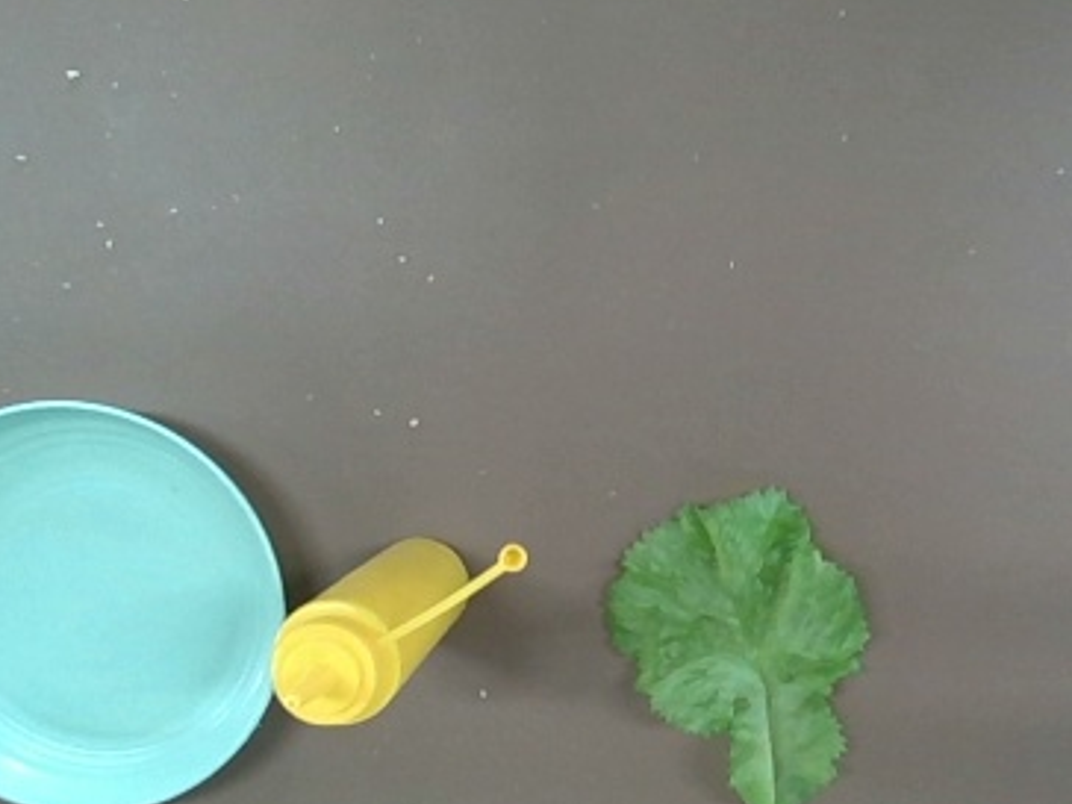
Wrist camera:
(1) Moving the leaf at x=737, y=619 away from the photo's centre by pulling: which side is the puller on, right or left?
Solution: right
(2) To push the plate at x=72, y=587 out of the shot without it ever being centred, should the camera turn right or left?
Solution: right
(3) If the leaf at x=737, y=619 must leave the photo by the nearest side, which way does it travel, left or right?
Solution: right
